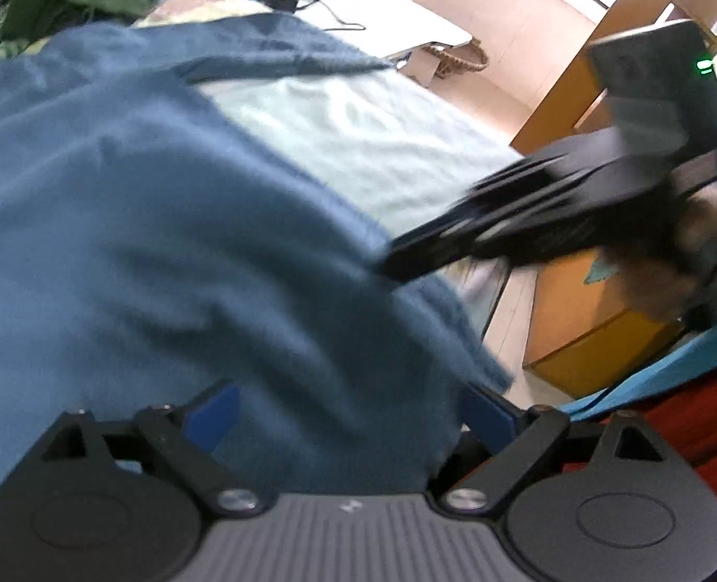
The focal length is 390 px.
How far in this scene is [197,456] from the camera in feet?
0.24

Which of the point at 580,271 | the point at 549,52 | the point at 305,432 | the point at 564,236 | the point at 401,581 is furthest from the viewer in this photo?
the point at 549,52

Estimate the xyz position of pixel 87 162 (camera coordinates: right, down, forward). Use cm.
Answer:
(-17.5, -8.3, 19.8)

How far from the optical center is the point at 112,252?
0.588ft

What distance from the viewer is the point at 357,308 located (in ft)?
0.65

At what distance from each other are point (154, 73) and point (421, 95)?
0.26 m

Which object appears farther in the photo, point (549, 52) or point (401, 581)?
point (549, 52)

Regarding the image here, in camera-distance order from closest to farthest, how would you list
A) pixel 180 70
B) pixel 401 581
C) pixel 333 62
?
pixel 401 581 < pixel 180 70 < pixel 333 62

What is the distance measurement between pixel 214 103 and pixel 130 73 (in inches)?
3.81

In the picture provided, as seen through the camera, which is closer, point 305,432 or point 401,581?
point 401,581

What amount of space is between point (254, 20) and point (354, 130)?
22.3cm

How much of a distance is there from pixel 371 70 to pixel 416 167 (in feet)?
0.51

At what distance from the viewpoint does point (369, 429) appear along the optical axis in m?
0.18

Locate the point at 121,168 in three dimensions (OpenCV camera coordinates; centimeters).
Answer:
(-14.9, -7.8, 20.5)

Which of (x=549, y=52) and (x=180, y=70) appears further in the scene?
(x=549, y=52)

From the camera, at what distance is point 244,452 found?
0.16 meters

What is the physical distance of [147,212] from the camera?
19.8cm

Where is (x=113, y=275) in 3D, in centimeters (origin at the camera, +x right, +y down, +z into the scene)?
(-12.7, -0.8, 17.4)

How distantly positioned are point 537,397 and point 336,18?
131.5 cm

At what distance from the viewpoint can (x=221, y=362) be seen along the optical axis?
175mm

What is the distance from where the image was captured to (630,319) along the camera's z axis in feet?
3.03

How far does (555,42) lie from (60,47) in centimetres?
266.8

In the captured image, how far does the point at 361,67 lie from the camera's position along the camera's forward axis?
0.37 m
